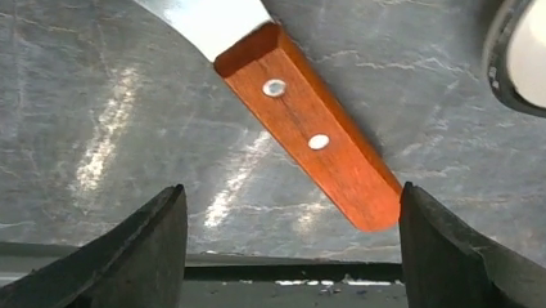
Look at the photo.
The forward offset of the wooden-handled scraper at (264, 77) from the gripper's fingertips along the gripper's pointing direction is 3.4 cm.
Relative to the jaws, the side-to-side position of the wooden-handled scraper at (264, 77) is 0.9 cm left.
